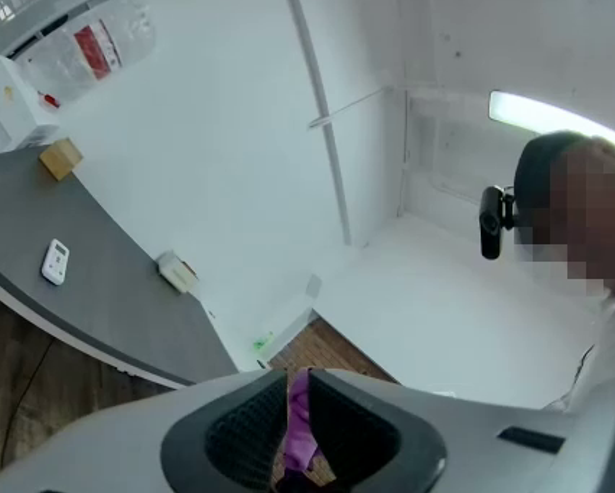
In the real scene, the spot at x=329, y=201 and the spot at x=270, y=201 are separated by 2 ft, point to point.
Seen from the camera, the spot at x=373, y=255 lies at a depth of 8 ft.
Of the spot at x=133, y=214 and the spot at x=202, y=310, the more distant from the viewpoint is the spot at x=202, y=310.
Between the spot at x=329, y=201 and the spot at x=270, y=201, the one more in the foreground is the spot at x=270, y=201.
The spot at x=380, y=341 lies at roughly 6 ft from the camera.
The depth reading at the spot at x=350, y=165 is 5 ft.
